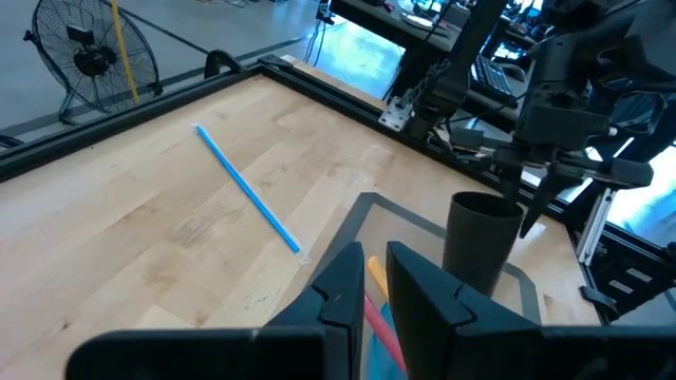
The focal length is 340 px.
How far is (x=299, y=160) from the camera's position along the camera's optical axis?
0.554 metres

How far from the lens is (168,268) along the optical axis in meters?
0.339

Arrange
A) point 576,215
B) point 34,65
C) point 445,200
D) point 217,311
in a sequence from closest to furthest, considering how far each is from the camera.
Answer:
point 217,311
point 445,200
point 576,215
point 34,65

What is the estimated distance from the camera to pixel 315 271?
0.398 m

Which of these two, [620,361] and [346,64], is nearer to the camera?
[620,361]

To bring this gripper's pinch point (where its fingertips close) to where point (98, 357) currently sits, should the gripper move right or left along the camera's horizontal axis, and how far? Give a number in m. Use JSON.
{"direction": "left", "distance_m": 0.036}

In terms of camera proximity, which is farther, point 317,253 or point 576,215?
point 576,215

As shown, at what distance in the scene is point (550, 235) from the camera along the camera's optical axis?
0.648m

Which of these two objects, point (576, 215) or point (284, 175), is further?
point (576, 215)

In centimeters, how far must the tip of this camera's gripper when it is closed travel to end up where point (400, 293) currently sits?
2.2

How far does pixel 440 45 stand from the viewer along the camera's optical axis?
1005 mm

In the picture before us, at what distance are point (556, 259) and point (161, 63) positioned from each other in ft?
8.972

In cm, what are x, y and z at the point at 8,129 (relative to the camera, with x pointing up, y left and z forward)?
(29.2, 150.7, 154.0)

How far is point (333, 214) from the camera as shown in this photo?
482 millimetres

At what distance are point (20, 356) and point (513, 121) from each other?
106.9cm

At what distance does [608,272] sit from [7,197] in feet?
3.226

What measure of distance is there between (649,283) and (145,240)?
912mm

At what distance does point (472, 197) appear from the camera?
1.297ft

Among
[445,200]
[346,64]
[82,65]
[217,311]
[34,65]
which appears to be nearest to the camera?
[217,311]

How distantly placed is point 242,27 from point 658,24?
387.2 cm

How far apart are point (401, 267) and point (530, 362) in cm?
4.9

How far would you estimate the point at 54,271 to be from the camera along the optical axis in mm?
300

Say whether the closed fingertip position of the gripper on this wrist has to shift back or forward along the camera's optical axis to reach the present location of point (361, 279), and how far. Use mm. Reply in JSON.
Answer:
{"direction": "back", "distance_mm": 27}

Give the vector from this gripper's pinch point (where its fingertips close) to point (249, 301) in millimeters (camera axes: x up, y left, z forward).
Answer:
(-89, 101, 232)

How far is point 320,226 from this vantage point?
1.500 feet

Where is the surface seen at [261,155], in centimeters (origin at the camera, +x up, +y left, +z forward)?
(5.9, 12.3, 52.9)

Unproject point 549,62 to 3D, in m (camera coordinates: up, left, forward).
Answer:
(0.131, -0.210, 0.340)
